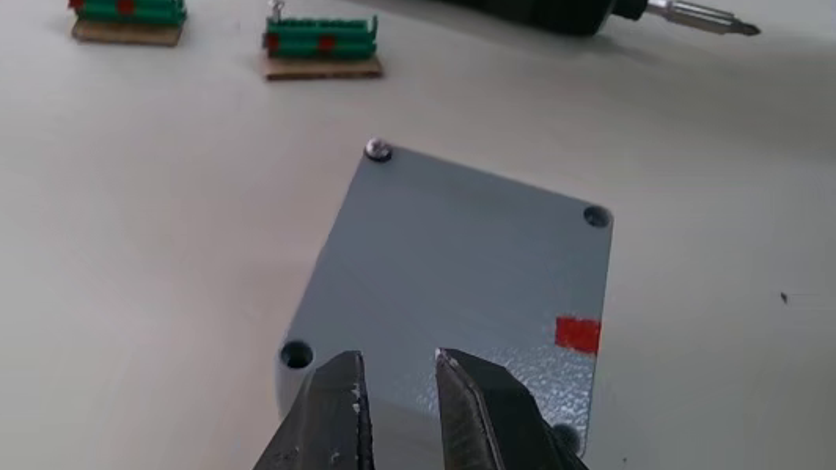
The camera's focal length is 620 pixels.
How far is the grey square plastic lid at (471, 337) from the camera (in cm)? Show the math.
Physical size ≈ 7.0 cm
Edge pixels: (307, 289), (593, 373)
Apparent size = √((593 − 307)² + (373 − 289)²) = 298 px
Distance = focal length × physical size / apparent size = 620 × 7.0 / 298 = 14.6 cm
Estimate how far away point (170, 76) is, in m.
0.26
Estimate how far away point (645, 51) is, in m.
0.30
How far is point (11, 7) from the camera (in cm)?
27.6
